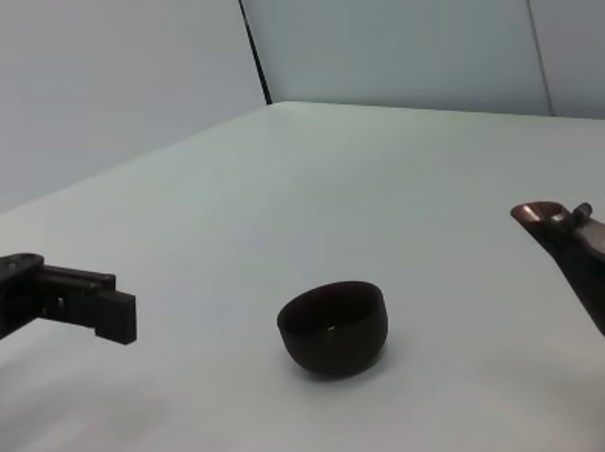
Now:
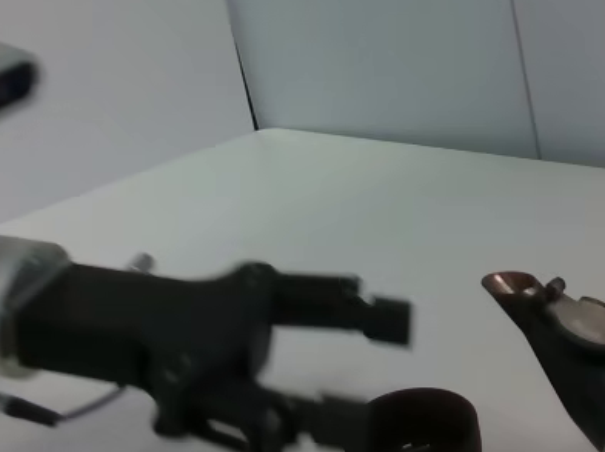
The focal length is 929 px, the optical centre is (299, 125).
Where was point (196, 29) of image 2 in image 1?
[206, 8]
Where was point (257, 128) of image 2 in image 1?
[270, 102]
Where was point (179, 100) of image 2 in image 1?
[192, 78]
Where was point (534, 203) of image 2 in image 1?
[550, 156]
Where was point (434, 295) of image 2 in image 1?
[457, 245]
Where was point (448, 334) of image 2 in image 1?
[473, 278]
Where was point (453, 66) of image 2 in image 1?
[463, 29]
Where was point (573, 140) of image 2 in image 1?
[584, 95]
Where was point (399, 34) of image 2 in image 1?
[408, 1]
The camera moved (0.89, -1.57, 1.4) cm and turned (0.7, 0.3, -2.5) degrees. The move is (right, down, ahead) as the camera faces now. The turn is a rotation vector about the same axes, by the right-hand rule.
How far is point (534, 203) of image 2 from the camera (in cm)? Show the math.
Same point in image 1: (550, 156)
Lens distortion: small
Without the rotation = (550, 156) rotated by (-0.7, -0.3, 2.5) degrees = (543, 178)
Disparity in y = 178 - 203 = -25 px
Pixels from centre = 178 - 125 = 53 px
Depth = (focal length · move down - pixels from centre · move ahead) / disparity = (929 · (-1.57) - 53 · 1.4) / (-25) = (-1458.53 - 74.2) / (-25) = -1532.73 / (-25) = 61.3 cm
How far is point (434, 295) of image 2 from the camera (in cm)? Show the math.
Same point in image 1: (457, 245)
Lens distortion: small
Without the rotation = (457, 245) rotated by (-0.7, -0.3, 2.5) degrees = (447, 263)
Disparity in y = 263 - 295 = -32 px
Pixels from centre = 263 - 125 = 138 px
Depth = (focal length · move down - pixels from centre · move ahead) / disparity = (929 · (-1.57) - 138 · 1.4) / (-32) = (-1458.53 - 193.2) / (-32) = -1651.73 / (-32) = 51.6 cm
